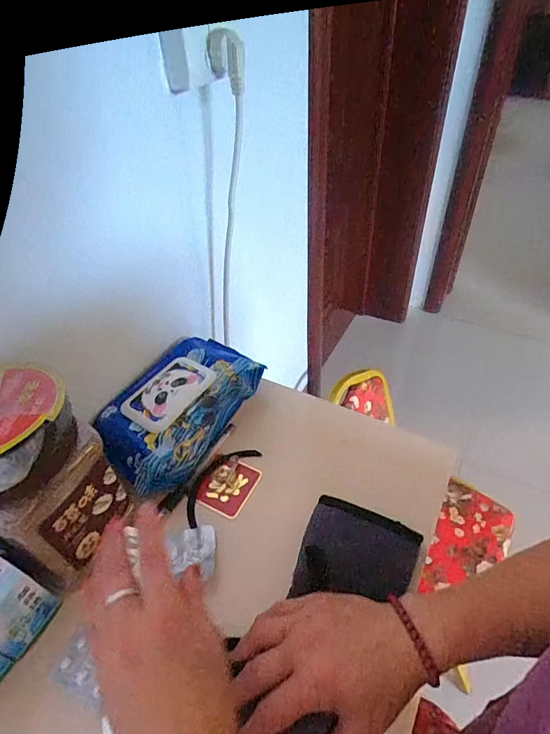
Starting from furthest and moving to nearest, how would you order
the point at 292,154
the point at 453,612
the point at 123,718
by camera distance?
the point at 292,154 → the point at 453,612 → the point at 123,718

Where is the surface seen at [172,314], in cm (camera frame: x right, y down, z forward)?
(-14.4, -7.4, 59.8)

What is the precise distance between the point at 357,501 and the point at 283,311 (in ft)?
1.874

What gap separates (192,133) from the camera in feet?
1.477

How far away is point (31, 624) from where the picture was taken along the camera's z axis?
0.329 m

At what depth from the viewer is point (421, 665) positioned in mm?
275

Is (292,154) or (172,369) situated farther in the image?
(292,154)

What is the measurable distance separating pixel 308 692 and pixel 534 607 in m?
0.160

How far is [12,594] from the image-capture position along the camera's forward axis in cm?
30.6

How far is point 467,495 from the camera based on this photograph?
1021 mm

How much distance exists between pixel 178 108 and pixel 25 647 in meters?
0.493

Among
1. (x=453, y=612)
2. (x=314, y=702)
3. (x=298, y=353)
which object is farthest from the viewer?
(x=298, y=353)

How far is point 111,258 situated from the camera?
571 mm

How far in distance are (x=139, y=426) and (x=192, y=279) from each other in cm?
22.3

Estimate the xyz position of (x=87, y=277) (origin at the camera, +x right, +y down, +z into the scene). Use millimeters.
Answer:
(-255, -122, 582)

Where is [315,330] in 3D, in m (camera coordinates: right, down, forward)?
(0.095, -0.085, 1.014)

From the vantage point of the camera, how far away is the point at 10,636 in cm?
31.4

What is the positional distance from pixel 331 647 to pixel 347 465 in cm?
19.1

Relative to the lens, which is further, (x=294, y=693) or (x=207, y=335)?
(x=207, y=335)

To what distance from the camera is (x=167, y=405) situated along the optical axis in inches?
17.36

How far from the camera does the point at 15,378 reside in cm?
30.0

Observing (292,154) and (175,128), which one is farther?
(292,154)

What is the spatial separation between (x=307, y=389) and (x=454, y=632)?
0.769 meters
